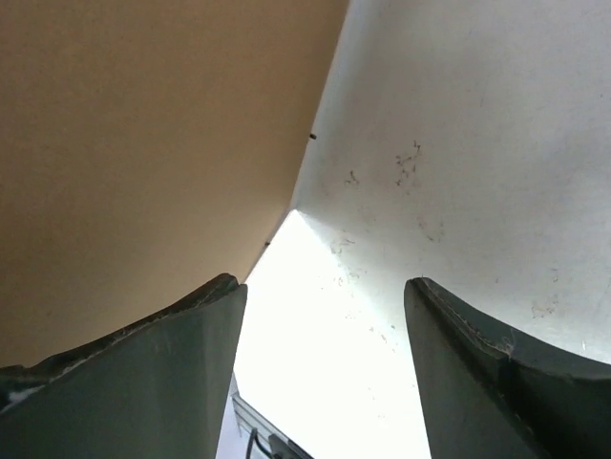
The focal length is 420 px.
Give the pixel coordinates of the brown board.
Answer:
(103,143)

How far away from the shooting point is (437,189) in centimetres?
27.1

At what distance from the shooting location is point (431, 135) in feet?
0.870

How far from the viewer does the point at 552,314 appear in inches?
8.56

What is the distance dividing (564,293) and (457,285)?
0.073 metres

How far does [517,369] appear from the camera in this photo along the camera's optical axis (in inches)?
2.45

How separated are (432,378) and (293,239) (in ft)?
1.187

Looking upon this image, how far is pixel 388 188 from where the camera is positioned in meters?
0.312

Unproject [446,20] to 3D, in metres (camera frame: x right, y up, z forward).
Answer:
(0.083, 0.122, 0.236)

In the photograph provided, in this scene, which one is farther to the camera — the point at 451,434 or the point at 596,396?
the point at 451,434

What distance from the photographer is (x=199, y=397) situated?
0.102 metres

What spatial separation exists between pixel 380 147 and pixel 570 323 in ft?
0.567

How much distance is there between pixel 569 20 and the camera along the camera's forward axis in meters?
0.180

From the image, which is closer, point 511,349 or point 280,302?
point 511,349

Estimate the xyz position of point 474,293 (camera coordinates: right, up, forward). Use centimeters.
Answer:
(10.9, -4.1, 26.2)

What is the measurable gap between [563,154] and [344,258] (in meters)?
0.222

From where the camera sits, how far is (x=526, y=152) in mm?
211

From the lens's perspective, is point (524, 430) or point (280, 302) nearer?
point (524, 430)
